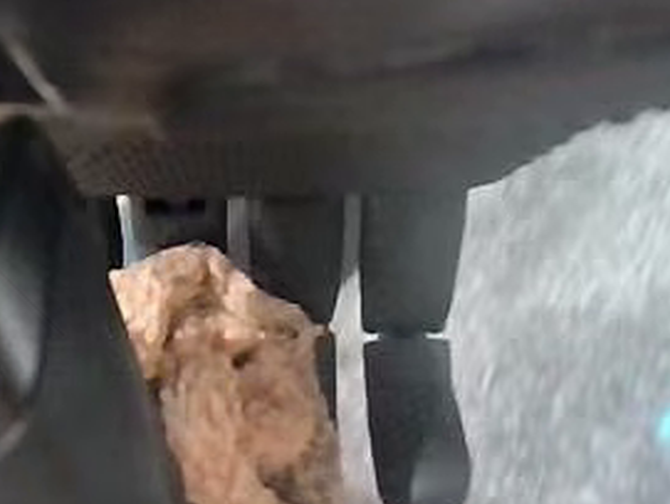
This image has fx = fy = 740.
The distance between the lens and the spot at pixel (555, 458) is 51.2 cm.
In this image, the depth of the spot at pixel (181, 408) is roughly 9.3 cm.
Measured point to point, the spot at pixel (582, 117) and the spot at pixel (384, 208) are 5.6 cm apart.
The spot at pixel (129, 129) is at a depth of 6.5 cm.
